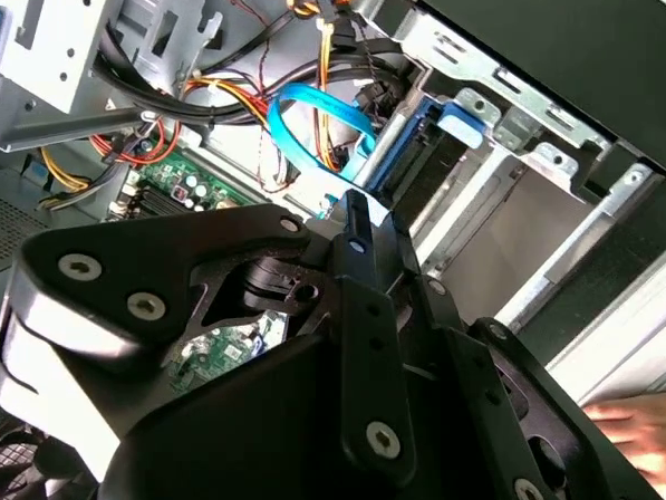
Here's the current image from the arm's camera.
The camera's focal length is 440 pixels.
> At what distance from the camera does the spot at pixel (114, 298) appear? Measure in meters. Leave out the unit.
0.070
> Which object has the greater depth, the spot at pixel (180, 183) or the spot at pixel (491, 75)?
spot at pixel (180, 183)
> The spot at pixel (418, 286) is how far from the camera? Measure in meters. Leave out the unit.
0.124
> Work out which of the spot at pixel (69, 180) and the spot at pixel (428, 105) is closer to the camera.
spot at pixel (428, 105)
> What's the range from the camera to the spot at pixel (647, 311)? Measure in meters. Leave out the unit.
0.348
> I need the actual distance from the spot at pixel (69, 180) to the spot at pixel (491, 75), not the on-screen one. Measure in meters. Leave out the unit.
0.285
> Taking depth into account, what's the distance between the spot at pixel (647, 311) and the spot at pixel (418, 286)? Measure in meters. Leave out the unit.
0.321
